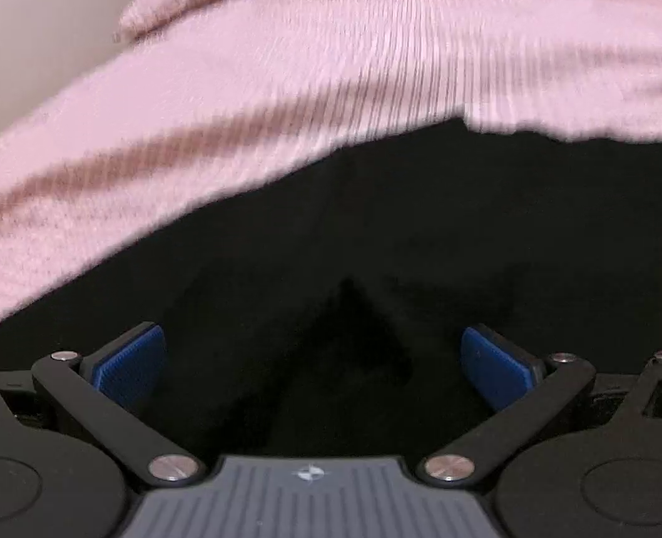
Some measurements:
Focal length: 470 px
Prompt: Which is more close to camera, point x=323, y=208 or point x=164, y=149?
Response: point x=323, y=208

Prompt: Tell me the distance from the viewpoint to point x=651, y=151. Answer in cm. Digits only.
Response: 23.4

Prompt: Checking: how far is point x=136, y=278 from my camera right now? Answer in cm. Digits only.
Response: 20.3

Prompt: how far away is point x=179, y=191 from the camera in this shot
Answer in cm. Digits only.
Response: 28.1

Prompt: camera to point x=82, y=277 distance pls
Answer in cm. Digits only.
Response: 20.9

